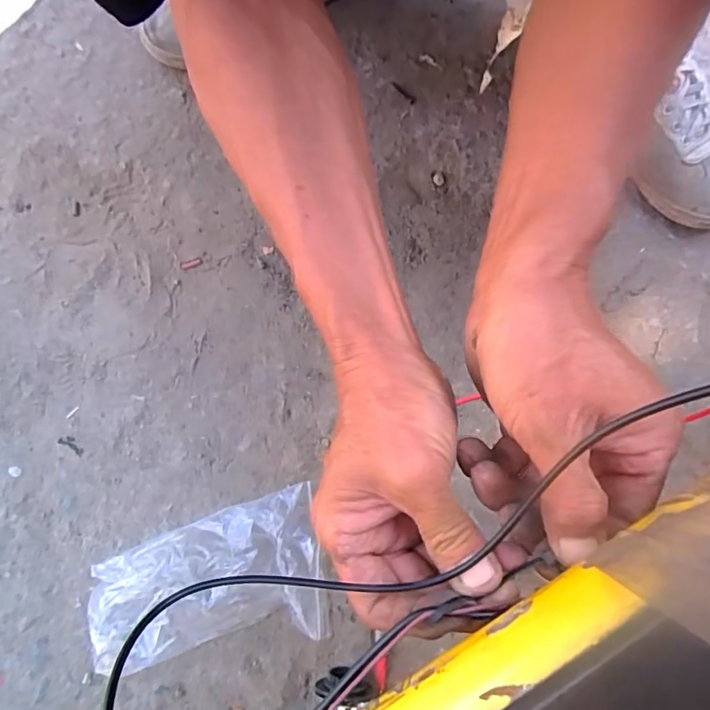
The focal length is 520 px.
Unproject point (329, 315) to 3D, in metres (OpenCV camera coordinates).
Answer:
(-0.014, -0.020, 0.267)

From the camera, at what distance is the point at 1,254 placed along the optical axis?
1.608 feet

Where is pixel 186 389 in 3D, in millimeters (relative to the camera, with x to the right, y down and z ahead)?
(-154, 32, 464)

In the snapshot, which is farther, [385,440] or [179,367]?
[179,367]

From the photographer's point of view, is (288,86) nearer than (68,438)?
Yes

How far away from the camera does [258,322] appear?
48.7 cm

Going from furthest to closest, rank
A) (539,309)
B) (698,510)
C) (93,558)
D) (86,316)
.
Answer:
(86,316) > (93,558) > (539,309) > (698,510)

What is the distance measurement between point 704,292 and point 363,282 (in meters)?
0.391

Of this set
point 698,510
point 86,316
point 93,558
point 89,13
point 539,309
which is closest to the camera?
point 698,510

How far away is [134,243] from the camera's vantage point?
1.640ft

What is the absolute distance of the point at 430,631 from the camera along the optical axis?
0.215 metres

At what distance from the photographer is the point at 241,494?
1.459ft

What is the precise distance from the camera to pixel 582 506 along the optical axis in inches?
8.21

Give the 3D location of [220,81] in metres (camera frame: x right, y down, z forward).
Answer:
(-0.075, -0.151, 0.290)

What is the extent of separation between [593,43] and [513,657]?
0.283 meters

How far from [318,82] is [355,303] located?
129 mm

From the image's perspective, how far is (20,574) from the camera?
415 mm

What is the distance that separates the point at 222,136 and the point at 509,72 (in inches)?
14.44

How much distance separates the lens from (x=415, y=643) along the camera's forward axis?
42.1 cm

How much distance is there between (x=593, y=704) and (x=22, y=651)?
0.444 metres

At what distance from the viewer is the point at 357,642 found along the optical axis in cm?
41.6

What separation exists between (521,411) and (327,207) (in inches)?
5.79

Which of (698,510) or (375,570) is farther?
(375,570)
